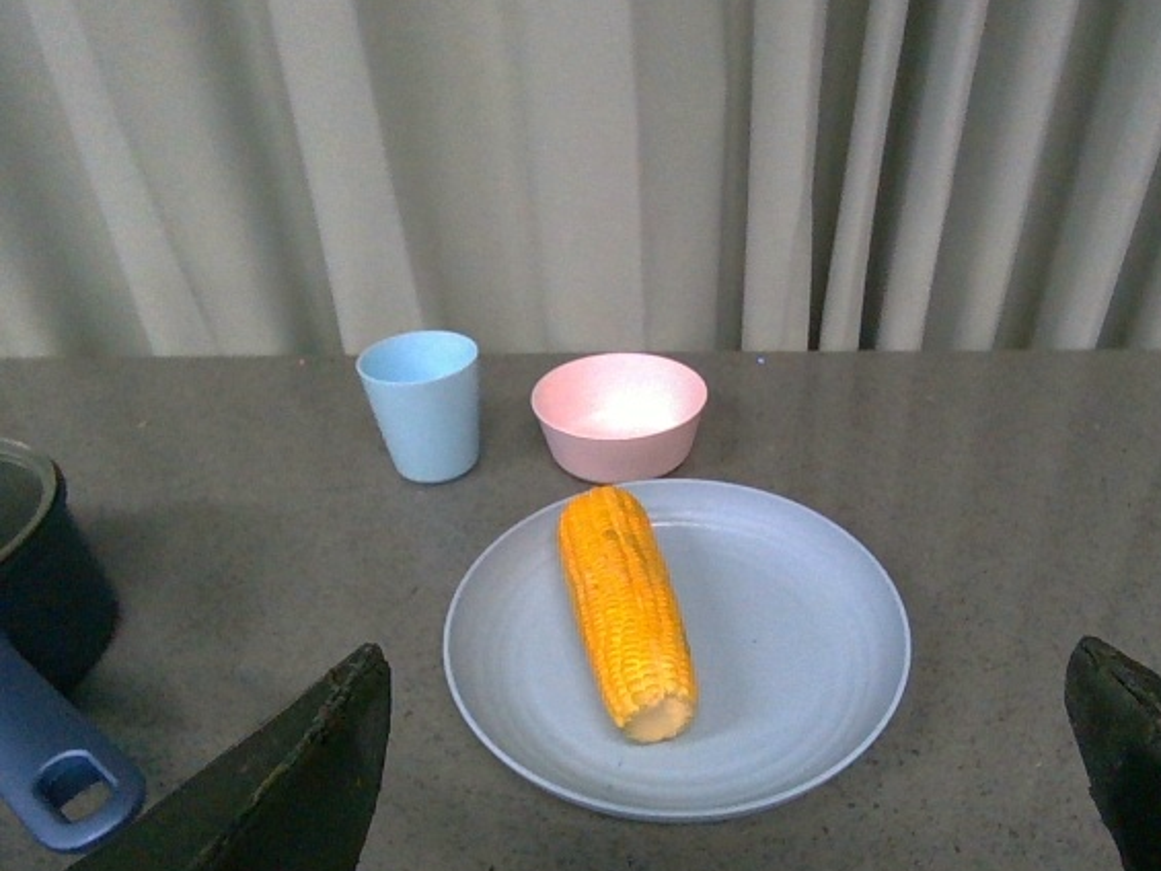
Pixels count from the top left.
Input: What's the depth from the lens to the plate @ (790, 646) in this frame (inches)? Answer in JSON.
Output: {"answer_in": 16.1}
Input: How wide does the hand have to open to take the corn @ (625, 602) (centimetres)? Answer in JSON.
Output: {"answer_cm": 4.5}
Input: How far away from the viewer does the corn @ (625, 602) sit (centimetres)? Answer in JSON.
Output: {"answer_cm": 37.3}
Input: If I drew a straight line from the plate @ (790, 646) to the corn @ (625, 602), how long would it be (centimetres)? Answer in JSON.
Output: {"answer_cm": 9.2}
